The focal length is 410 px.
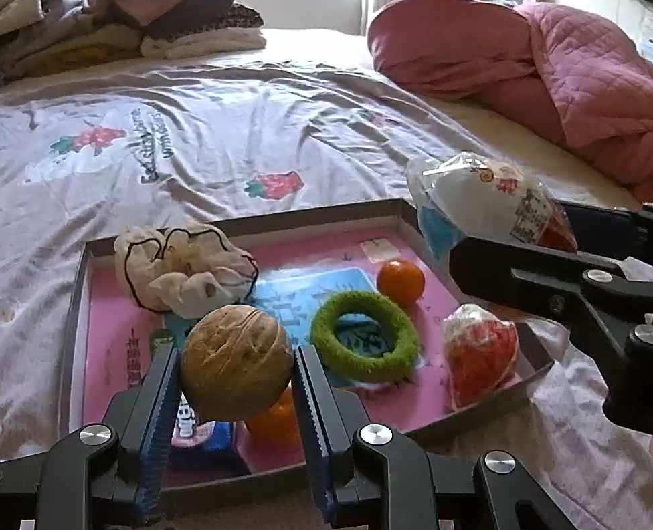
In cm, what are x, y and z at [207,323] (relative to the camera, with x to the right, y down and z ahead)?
(-3.3, 1.7, 11.2)

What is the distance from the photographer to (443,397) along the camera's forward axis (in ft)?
0.828

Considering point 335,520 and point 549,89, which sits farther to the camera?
point 549,89

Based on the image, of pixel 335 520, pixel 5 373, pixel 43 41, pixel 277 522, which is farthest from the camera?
pixel 43 41

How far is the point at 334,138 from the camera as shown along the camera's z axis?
571 millimetres

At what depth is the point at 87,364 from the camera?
239 millimetres

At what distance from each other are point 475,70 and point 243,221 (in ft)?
2.265

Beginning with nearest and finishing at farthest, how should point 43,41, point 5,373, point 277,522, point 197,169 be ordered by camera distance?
point 277,522 < point 5,373 < point 197,169 < point 43,41

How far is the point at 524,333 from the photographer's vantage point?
273 millimetres

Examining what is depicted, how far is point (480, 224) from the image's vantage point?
124 millimetres

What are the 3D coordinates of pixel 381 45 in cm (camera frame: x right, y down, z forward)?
(14.9, -50.2, 86.3)

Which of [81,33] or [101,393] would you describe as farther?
[81,33]

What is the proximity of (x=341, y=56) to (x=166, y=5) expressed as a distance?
1.686ft

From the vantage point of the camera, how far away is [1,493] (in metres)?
0.051

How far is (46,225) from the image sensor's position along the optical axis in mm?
349

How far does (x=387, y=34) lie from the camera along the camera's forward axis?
83.8 cm

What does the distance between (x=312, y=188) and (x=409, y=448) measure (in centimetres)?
40.5

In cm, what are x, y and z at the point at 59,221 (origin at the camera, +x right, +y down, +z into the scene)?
(-26.9, -4.4, 35.6)

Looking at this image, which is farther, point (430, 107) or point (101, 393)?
point (430, 107)

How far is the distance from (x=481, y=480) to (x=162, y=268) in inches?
9.81

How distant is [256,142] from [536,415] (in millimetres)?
466

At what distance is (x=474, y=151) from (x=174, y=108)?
48.0cm

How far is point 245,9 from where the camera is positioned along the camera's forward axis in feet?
3.623
